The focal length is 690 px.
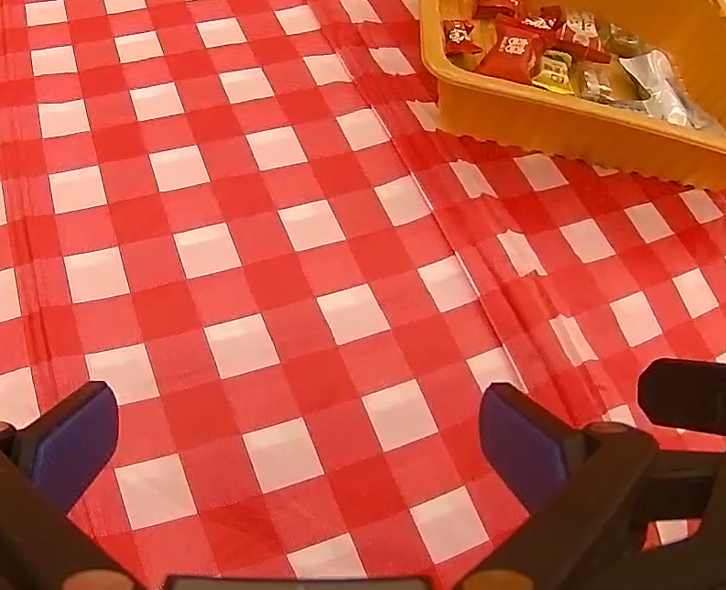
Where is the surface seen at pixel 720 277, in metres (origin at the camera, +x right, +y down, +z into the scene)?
(0.231, -0.006, 0.397)

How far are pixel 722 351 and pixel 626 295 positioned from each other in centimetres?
7.4

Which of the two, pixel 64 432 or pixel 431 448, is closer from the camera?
pixel 64 432

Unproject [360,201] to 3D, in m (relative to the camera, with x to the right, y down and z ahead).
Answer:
(-0.001, -0.051, 0.369)

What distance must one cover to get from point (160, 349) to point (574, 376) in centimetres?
19.9

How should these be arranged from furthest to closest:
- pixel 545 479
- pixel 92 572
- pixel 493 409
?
1. pixel 493 409
2. pixel 545 479
3. pixel 92 572

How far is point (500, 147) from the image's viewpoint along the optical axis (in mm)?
413

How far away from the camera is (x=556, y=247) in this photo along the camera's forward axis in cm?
37.9

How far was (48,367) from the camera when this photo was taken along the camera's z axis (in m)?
0.282

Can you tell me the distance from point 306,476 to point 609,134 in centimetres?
26.6

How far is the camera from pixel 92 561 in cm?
6.5

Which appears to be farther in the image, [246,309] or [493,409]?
[246,309]

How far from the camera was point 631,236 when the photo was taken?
398mm

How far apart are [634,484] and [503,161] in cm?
34.4

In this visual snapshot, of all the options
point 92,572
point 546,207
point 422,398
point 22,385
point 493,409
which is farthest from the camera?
point 546,207

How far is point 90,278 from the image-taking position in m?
0.310

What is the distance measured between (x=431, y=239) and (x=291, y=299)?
0.085 m

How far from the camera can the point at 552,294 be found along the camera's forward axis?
356 mm

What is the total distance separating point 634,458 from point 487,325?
252mm

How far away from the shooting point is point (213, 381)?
0.298 m

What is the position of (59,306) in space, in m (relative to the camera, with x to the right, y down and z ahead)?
(-0.141, 0.007, 0.298)

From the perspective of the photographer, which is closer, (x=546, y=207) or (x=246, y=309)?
(x=246, y=309)

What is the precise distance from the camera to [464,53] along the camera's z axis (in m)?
0.457
